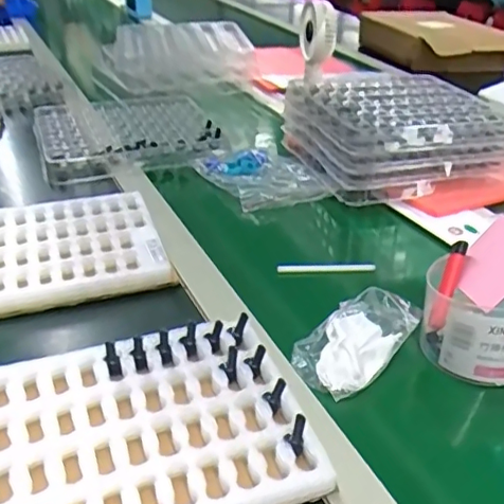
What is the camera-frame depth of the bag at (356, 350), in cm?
53.5
